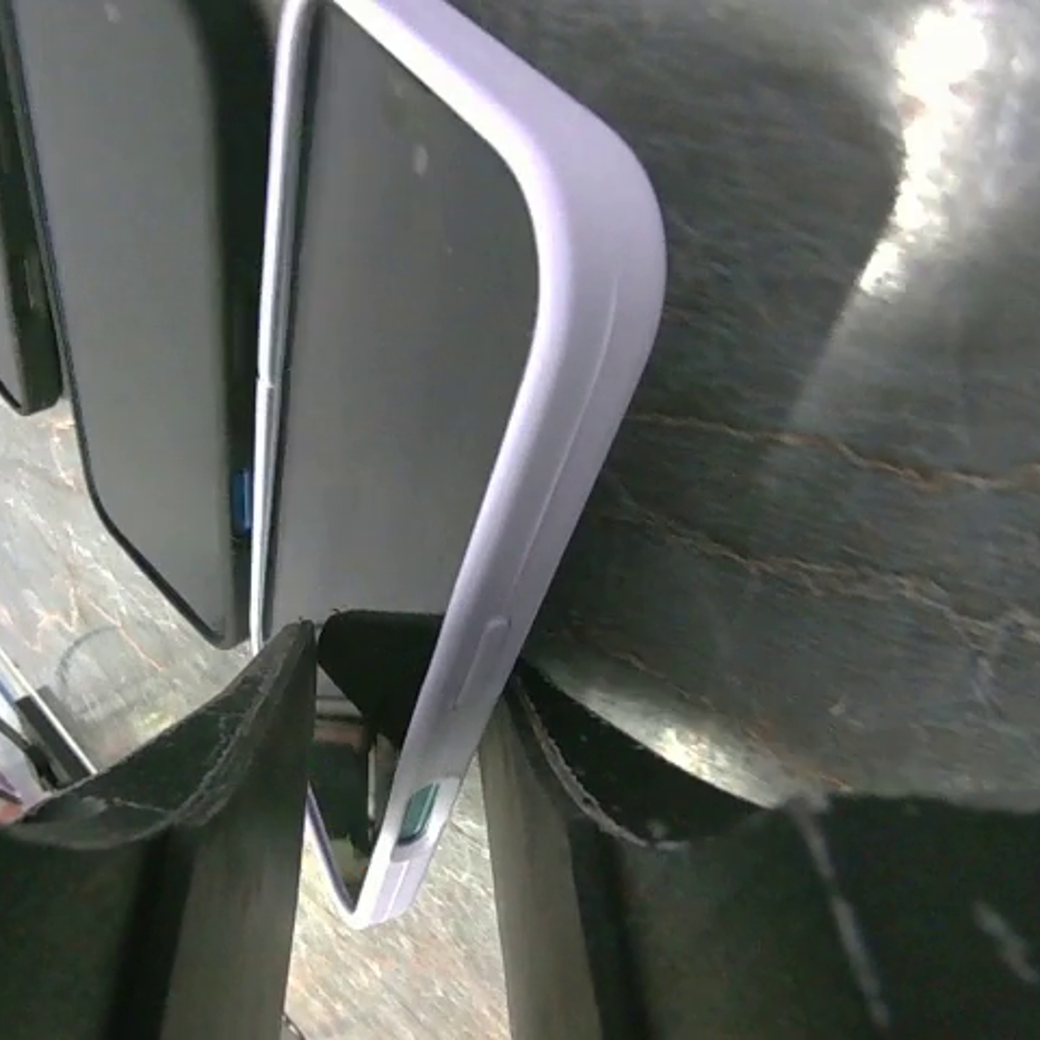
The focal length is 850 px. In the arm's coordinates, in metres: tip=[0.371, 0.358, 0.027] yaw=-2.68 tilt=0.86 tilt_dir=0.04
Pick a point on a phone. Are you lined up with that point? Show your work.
Phone: at (466, 258)
Spot straight below the gripper: (397, 640)
Error right in the picture ≈ 0.018 m
Error up in the picture ≈ 0.070 m
Picture right, in the arm's axes = (cos(yaw), sin(yaw)) = (cos(-2.68), sin(-2.68)) = (-0.895, -0.445)
Picture up, in the arm's axes = (-sin(yaw), cos(yaw)) = (0.445, -0.895)
Move = error right × picture right + error up × picture up = 0.018 × (-0.895, -0.445) + 0.070 × (0.445, -0.895) = (0.015, -0.071) m
Target = tip + move = (0.371, 0.358) + (0.015, -0.071) = (0.386, 0.287) m
Distance to move = √(0.015² + (-0.071)²) = 0.073 m
Lined up (within 0.02 m)? 0.073 ≥ 0.02, so no
